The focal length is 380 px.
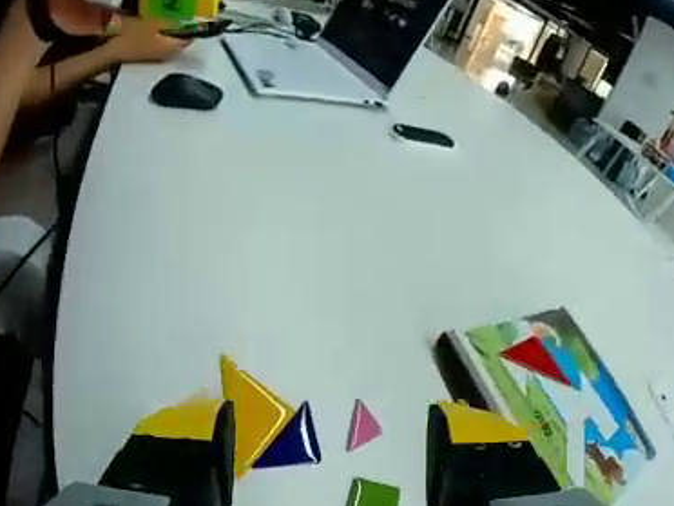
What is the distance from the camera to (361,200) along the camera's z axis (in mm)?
422

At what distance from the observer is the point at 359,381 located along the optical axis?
259 millimetres

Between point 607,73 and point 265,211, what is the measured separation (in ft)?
18.659

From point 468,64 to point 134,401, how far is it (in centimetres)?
571.8

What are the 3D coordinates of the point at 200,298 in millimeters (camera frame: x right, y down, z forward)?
(-99, 34, 265)

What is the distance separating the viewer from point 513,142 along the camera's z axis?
830 mm

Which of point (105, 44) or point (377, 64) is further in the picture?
point (377, 64)

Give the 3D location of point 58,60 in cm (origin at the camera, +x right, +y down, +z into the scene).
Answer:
(-45.1, -30.2, 43.9)

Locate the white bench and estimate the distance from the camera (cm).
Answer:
(232, 227), 32.7 cm

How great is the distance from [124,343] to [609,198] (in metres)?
1.096

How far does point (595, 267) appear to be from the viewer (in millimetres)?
511

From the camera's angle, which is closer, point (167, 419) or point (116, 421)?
point (167, 419)

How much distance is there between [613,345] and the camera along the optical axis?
0.382m

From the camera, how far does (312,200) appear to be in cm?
39.3

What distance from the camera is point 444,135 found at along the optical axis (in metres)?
0.629

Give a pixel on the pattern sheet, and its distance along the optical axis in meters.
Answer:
(557, 398), 0.267 meters

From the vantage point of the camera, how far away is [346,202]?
41.1cm

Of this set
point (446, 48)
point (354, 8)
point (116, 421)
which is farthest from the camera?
point (446, 48)

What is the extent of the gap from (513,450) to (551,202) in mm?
677
